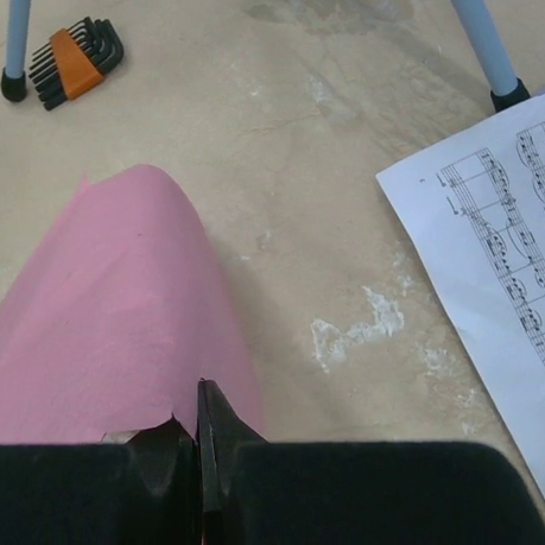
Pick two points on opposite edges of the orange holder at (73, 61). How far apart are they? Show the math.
True size ≈ 5.1 cm
Edges: (48, 41), (88, 91)
Size in pixels = √((88 − 48)² + (91 − 41)²) = 64 px
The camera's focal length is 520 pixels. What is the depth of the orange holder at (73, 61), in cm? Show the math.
Distance = focal length × true size ÷ size in pixels = 520 × 5.1 ÷ 64 = 41.4 cm
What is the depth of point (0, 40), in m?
0.44
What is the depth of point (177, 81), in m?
0.39
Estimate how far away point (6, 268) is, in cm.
38.7
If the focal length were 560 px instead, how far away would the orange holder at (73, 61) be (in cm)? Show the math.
Distance = focal length × true size ÷ size in pixels = 560 × 5.1 ÷ 64 = 44.6 cm
